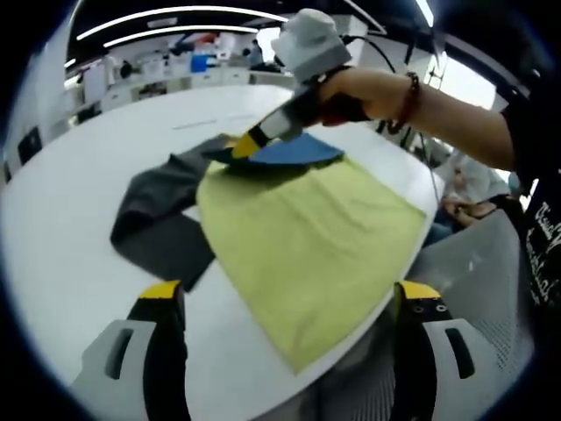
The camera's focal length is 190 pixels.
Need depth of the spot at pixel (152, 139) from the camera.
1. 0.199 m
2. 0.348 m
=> 2
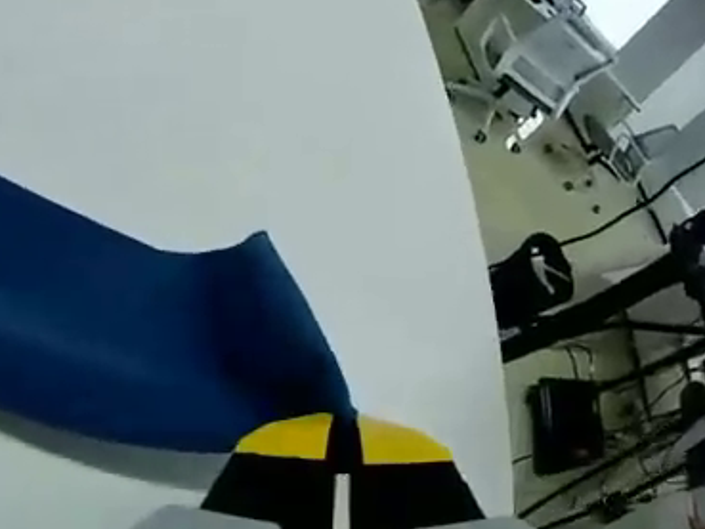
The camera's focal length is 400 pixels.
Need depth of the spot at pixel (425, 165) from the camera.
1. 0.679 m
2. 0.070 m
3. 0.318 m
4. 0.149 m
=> 3
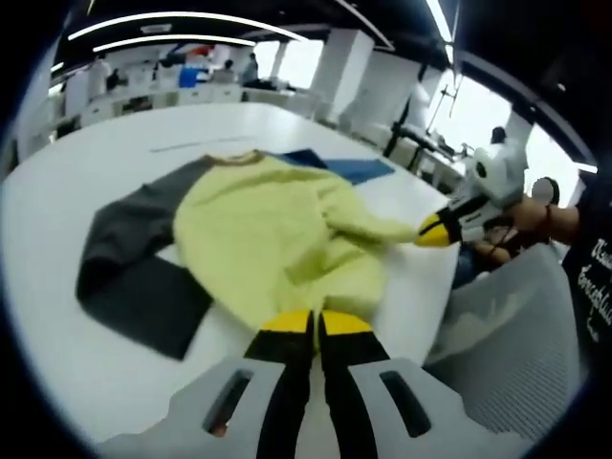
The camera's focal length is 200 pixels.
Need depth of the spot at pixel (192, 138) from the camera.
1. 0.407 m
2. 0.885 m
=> 1
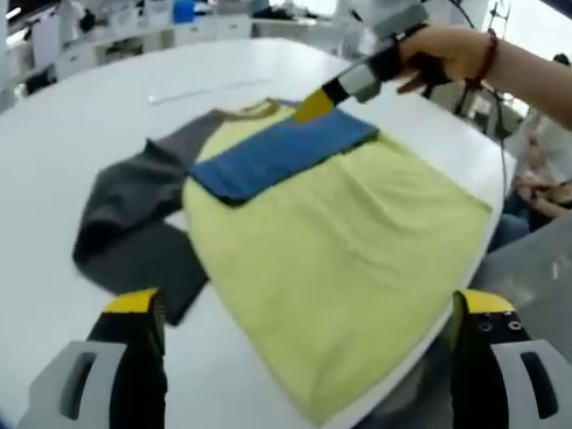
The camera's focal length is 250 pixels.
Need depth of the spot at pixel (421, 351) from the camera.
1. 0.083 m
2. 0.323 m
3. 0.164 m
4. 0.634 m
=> 3
